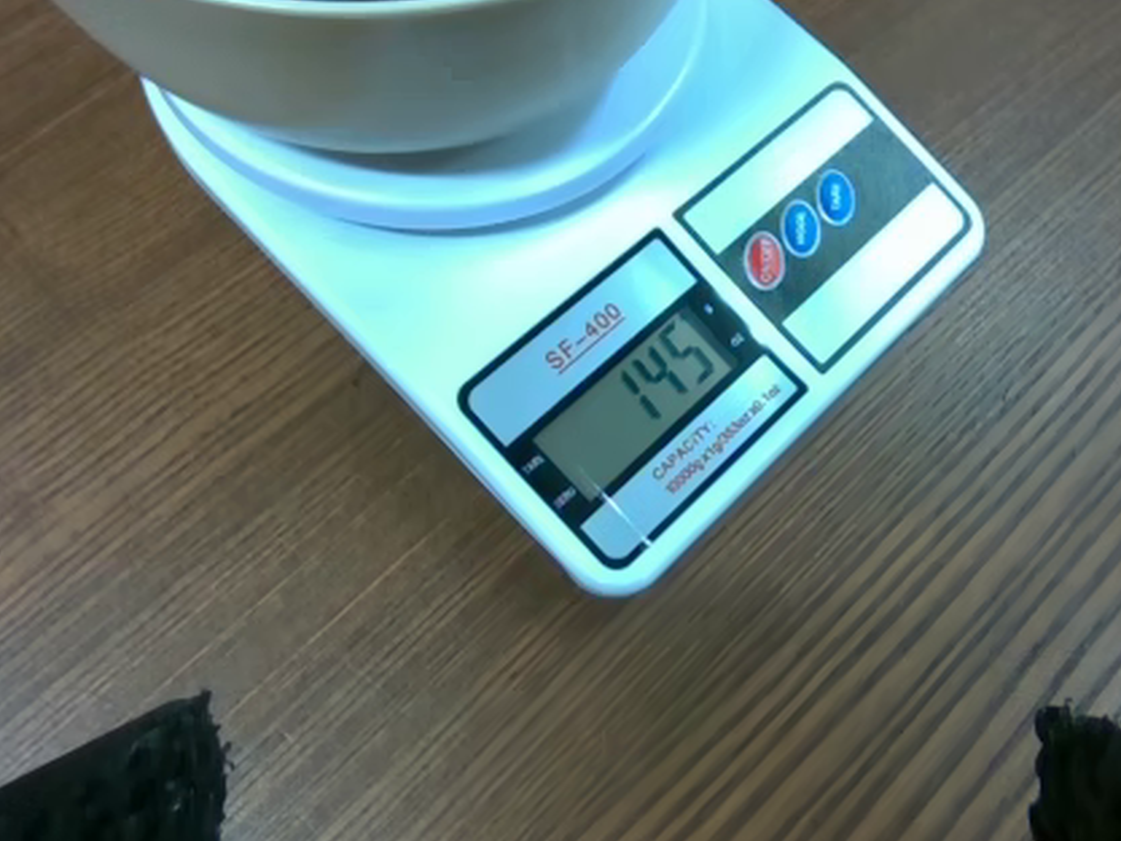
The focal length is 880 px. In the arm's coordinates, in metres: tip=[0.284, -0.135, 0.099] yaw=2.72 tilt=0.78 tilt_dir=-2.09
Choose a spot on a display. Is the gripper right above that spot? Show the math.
Display: pixel (678, 364)
Spot straight below the gripper: (595, 741)
Gap right in the image: about 0.017 m
Gap up in the image: about 0.087 m
Image right, in the arm's axes = (cos(yaw), sin(yaw)) = (cos(2.72), sin(2.72)) = (-0.912, 0.409)
Image up, in the arm's axes = (-sin(yaw), cos(yaw)) = (-0.409, -0.912)
Move = gap right * image right + gap up * image up = 0.017 * (-0.912, 0.409) + 0.087 * (-0.409, -0.912) = (-0.051, -0.072) m
New position = tip + move = (0.284, -0.135) + (-0.051, -0.072) = (0.233, -0.207) m
Distance to move = sqrt((-0.051)^2 + (-0.072)^2) = 0.088 m
Lined up (within 0.02 m)? 0.088 >= 0.02, so no
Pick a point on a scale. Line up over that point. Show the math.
Scale: pixel (619, 283)
Spot straight below the gripper: (595, 741)
Gap right in the image: about 0.002 m
Gap up in the image: about 0.106 m
Image right, in the arm's axes = (cos(yaw), sin(yaw)) = (cos(2.72), sin(2.72)) = (-0.912, 0.409)
Image up, in the arm's axes = (-sin(yaw), cos(yaw)) = (-0.409, -0.912)
Move = gap right * image right + gap up * image up = 0.002 * (-0.912, 0.409) + 0.106 * (-0.409, -0.912) = (-0.045, -0.096) m
New position = tip + move = (0.284, -0.135) + (-0.045, -0.096) = (0.239, -0.231) m
Distance to move = sqrt((-0.045)^2 + (-0.096)^2) = 0.106 m
Lined up to begin with (within 0.02 m)? 0.106 >= 0.02, so no
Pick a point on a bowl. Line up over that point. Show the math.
Bowl: pixel (356, 76)
Spot straight below the gripper: (595, 741)
Gap right in the image: about -0.047 m
Gap up in the image: about 0.106 m
Image right, in the arm's axes = (cos(yaw), sin(yaw)) = (cos(2.72), sin(2.72)) = (-0.912, 0.409)
Image up, in the arm's axes = (-sin(yaw), cos(yaw)) = (-0.409, -0.912)
Move = gap right * image right + gap up * image up = -0.047 * (-0.912, 0.409) + 0.106 * (-0.409, -0.912) = (0.000, -0.116) m
New position = tip + move = (0.284, -0.135) + (0.000, -0.116) = (0.284, -0.251) m
Distance to move = sqrt(0.000^2 + (-0.116)^2) = 0.116 m
Lined up to begin with (within 0.02 m)? 0.116 >= 0.02, so no
